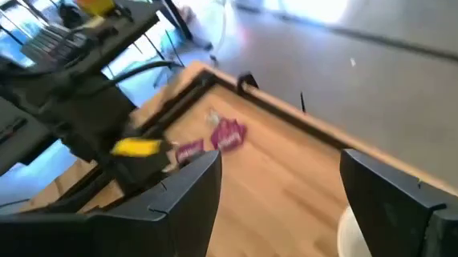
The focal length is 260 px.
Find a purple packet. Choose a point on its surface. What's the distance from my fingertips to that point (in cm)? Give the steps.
Where the fingertips would meet: pixel (286, 159), depth ≈ 10.9 cm
Purple packet: pixel (191, 148), depth ≈ 68.8 cm
Ahead = object depth - fingertip depth = 68.8 - 10.9 = 57.9 cm
Right of the fingertips ≈ -19.7 cm
Down from the fingertips ≈ 6.9 cm
Straight-line distance = sqrt(ahead^2 + right^2 + down^2) = sqrt(57.9^2 + (-19.7)^2 + 6.9^2) = 61.5 cm
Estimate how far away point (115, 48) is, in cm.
91.2
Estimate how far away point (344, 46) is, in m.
2.068
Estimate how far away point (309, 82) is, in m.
1.943
